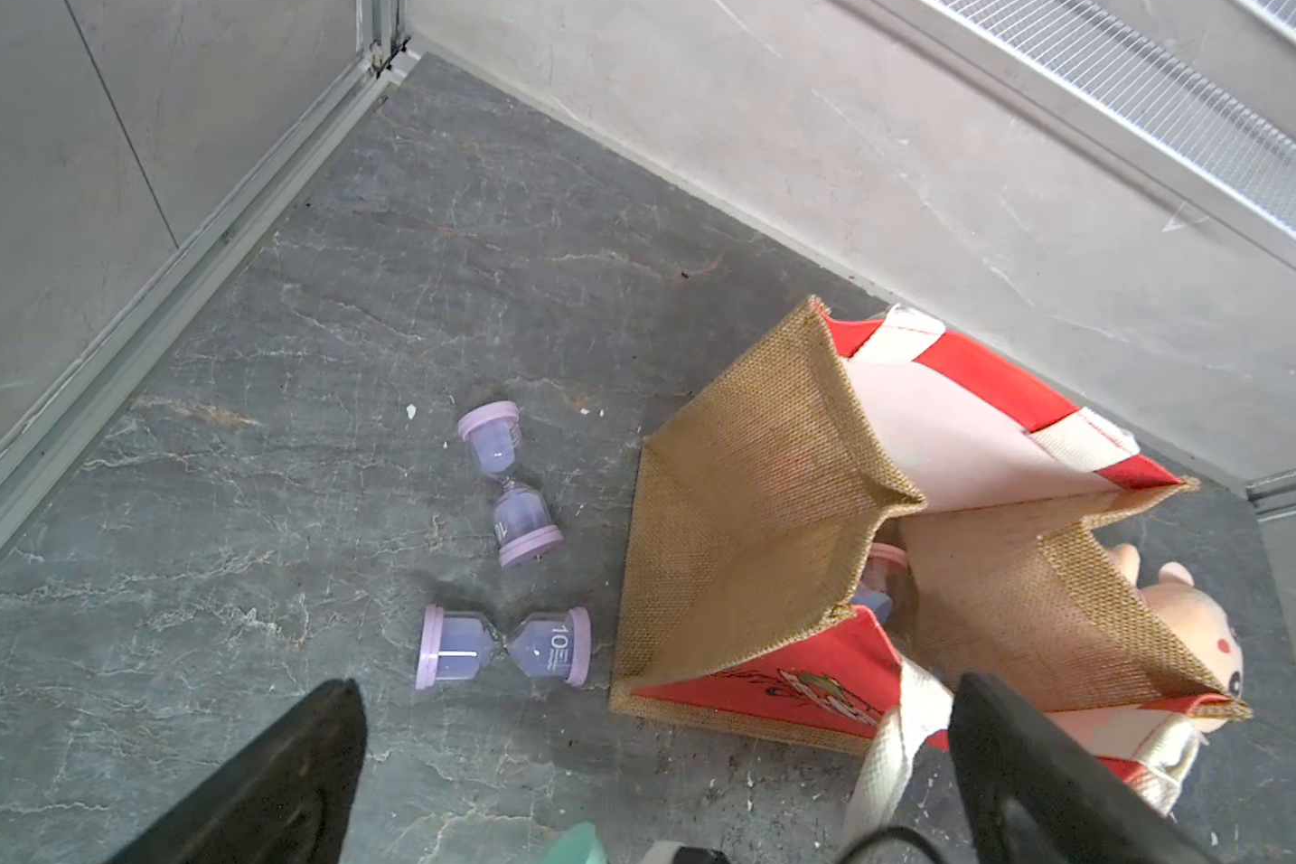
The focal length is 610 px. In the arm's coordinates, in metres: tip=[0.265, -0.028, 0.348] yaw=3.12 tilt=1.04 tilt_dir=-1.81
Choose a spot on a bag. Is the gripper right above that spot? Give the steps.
Bag: pixel (765, 505)
Going straight down, the gripper lands at: (460, 746)
Offset right in the image ~ 0.141 m
Offset up in the image ~ 0.114 m
Image right, in the arm's axes = (cos(yaw), sin(yaw)) = (cos(3.12), sin(3.12)) = (-1.000, 0.022)
Image up, in the arm's axes = (-sin(yaw), cos(yaw)) = (-0.022, -1.000)
Move = offset right * image right + offset up * image up = 0.141 * (-1.000, 0.022) + 0.114 * (-0.022, -1.000) = (-0.144, -0.111) m
Target = tip + move = (0.265, -0.028) + (-0.144, -0.111) = (0.121, -0.139) m
Distance to move = sqrt((-0.144)**2 + (-0.111)**2) = 0.182 m
Lined up (within 0.02 m)? 0.182 >= 0.02, so no
